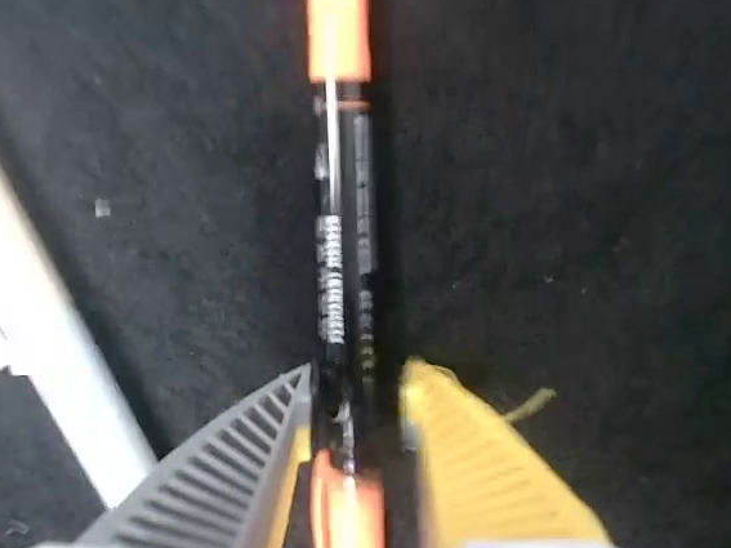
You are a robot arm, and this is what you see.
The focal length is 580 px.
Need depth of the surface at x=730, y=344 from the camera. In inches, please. 4.8 in
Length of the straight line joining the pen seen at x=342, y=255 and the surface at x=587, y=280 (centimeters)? 5.0 cm
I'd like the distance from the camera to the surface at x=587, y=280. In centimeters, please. 11.9 cm
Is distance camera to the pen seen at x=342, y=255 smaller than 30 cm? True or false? true
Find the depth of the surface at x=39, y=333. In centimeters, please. 12.7 cm
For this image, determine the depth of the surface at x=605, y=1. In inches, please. 4.1 in
